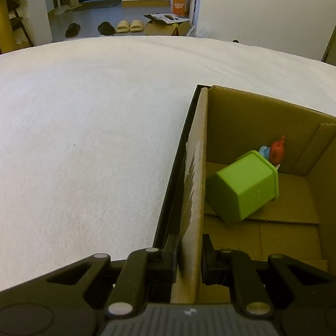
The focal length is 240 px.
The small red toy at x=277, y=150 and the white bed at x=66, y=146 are 254 mm apart.
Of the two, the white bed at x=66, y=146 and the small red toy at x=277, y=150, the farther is the white bed.
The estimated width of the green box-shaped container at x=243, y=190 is 48 mm.
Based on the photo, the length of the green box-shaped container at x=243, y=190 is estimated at 69 mm.
